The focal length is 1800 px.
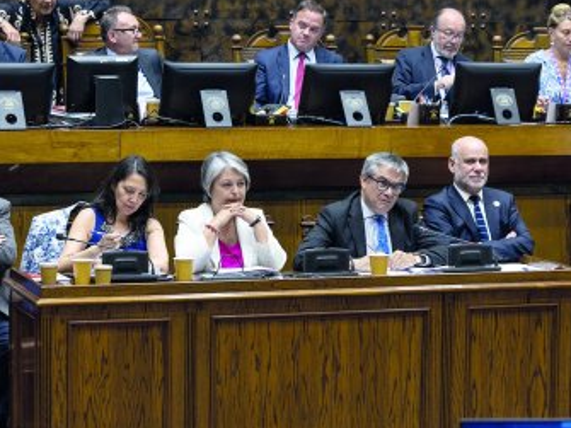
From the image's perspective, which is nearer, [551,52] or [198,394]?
[198,394]

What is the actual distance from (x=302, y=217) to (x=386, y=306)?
5.15 ft

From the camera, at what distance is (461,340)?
6813 millimetres

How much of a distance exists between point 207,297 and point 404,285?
77cm

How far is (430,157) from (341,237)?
117 centimetres

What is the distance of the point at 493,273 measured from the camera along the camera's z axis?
6.86 m

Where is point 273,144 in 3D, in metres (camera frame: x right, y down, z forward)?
(-0.05, -0.31, 7.96)

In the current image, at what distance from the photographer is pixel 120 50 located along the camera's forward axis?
8.66 meters

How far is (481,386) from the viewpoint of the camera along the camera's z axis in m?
6.84

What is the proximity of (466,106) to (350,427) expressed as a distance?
2.25 m

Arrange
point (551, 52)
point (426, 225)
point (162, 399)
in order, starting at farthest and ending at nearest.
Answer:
point (551, 52)
point (426, 225)
point (162, 399)

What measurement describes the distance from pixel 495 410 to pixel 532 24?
5.17 meters

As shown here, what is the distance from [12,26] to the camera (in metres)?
9.30

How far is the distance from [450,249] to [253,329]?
0.87 m

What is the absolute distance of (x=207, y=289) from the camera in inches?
256

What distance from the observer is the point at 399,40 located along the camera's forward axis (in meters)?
10.7

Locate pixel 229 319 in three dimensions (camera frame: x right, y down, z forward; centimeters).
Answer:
(-20, 38, 653)

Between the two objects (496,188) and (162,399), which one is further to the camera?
(496,188)

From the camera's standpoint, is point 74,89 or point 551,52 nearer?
point 74,89

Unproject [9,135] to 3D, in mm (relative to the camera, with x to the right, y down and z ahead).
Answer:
(-1155, -328, 7544)

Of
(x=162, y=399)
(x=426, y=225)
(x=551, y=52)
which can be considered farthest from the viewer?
(x=551, y=52)

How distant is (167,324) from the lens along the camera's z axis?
21.2ft

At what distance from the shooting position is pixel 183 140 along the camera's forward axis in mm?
7788
